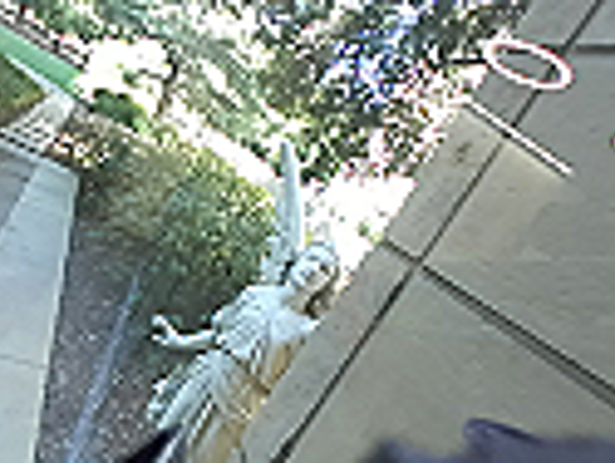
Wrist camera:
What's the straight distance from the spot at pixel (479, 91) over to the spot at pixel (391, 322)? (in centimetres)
31.5cm
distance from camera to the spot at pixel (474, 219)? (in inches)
20.7in
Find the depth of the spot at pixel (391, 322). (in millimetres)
543mm
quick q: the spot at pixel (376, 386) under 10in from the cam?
no
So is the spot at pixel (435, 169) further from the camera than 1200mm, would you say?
no
